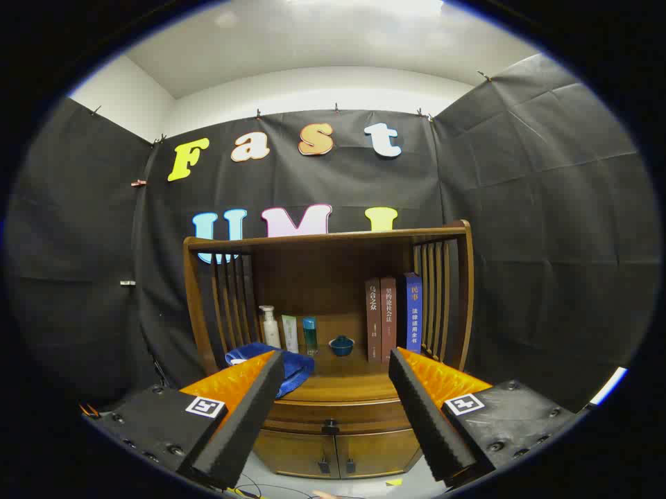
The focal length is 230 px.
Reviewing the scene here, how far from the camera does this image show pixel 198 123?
125.6cm

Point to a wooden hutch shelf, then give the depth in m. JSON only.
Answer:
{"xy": [331, 239], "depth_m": 0.376}

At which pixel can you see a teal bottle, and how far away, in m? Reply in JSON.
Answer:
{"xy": [309, 336], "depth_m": 0.616}

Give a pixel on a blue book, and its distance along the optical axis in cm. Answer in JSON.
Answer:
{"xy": [413, 313], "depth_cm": 52.1}

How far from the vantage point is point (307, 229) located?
3.711 ft

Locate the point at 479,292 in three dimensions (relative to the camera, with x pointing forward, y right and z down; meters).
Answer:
(0.859, 0.661, 0.214)

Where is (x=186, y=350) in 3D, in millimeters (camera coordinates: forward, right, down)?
(1022, -881, 679)

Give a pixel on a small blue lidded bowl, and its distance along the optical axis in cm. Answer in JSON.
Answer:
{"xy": [343, 346], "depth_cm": 58.1}

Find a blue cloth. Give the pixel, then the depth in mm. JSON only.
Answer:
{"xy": [296, 366], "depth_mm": 450}

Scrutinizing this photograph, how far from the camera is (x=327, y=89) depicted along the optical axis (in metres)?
1.390

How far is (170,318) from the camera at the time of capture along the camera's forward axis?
102.4 cm

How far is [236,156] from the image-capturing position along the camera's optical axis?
120.2cm

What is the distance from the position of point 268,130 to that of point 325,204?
2.384 ft

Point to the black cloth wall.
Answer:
(546, 242)

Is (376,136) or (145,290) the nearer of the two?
(145,290)

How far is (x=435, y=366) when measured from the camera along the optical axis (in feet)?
0.341

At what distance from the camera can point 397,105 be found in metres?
1.367

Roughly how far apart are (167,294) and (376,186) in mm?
1381

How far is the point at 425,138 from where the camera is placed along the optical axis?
127.2 centimetres

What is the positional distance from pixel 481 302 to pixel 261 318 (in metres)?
0.914

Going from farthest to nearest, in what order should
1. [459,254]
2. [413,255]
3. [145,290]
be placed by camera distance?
[145,290] > [413,255] > [459,254]

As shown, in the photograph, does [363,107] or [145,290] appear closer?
[145,290]

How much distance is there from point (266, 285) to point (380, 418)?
571 mm
